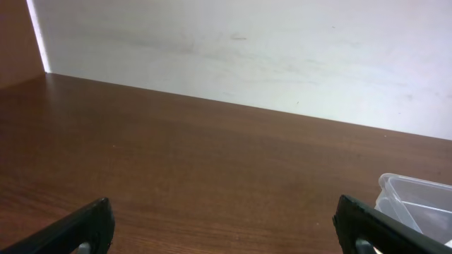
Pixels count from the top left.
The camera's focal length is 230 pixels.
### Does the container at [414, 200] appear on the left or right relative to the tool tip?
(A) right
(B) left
(A) right

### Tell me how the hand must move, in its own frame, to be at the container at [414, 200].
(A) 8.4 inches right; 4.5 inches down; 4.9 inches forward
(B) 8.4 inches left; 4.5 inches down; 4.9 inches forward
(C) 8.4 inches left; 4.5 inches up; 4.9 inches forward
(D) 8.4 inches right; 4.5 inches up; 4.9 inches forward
(A) 8.4 inches right; 4.5 inches down; 4.9 inches forward

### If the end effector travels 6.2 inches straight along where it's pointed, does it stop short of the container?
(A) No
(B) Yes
(A) No

